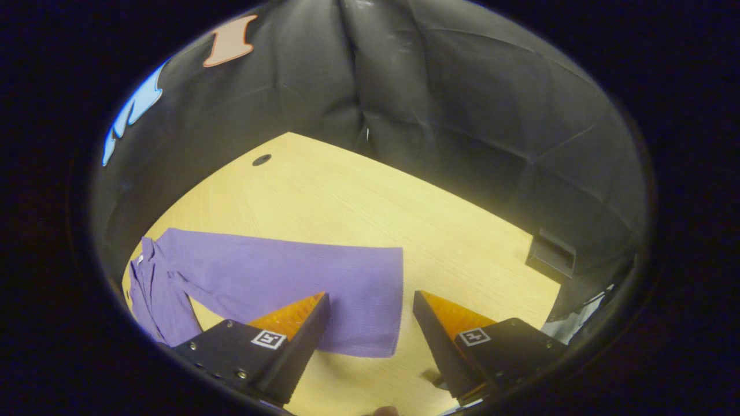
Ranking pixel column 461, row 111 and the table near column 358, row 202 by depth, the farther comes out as pixel column 461, row 111.
